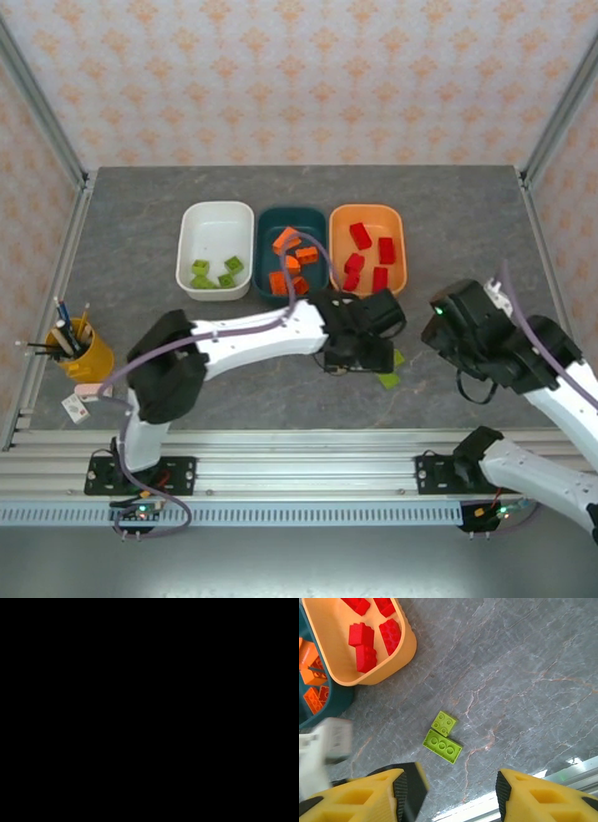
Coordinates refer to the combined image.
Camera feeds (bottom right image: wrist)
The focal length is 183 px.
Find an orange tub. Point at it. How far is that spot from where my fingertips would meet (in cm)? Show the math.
Where the fingertips would meet: at (451, 776), depth ~ 9.3 cm
Orange tub: at (404, 654), depth ~ 29.7 cm
Forward = object depth - fingertip depth = 29.7 - 9.3 = 20.4 cm
Right of the fingertips ~ -7.5 cm
Down from the fingertips ~ -12.4 cm
Straight-line distance = sqrt(forward**2 + right**2 + down**2) = sqrt(20.4**2 + (-7.5)**2 + (-12.4)**2) = 25.0 cm
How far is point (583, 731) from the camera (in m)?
0.256
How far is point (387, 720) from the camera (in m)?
0.353
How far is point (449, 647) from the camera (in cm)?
32.0
